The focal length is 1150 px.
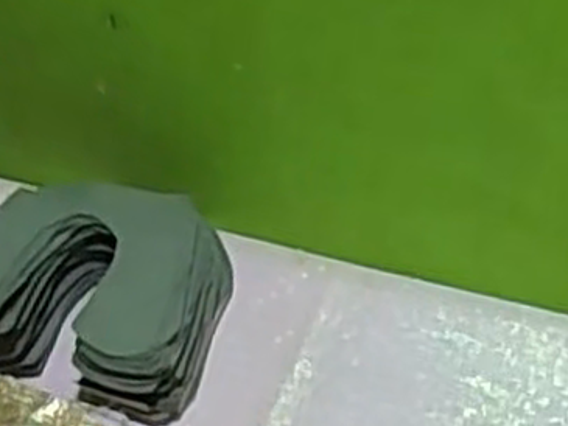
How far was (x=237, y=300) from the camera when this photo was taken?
78.8 centimetres

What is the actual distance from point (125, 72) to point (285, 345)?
0.694ft

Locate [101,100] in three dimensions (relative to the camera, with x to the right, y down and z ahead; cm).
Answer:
(-12.7, -7.9, 79.6)

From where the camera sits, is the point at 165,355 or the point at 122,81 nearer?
the point at 165,355

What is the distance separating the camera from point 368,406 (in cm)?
72.1

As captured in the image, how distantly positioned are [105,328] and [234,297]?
11.8cm

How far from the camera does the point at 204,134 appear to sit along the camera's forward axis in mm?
781

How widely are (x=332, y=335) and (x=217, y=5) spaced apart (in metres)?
0.229

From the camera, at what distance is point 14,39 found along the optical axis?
2.617 feet

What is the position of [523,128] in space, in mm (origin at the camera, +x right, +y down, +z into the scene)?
(143, -51, 689)

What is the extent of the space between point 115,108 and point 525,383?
33.0 centimetres

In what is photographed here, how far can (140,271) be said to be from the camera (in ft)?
2.372

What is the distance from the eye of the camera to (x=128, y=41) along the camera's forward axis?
74.5 centimetres

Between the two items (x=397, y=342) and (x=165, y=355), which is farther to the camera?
(x=397, y=342)

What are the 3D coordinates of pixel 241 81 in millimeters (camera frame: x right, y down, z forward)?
(-27, -85, 739)

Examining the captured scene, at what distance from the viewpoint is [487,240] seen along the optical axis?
75.5 centimetres

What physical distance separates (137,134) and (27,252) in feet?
0.401

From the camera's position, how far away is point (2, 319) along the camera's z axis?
706 mm

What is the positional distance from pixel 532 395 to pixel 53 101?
1.272 feet

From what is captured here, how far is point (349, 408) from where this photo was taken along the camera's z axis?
72.2 cm
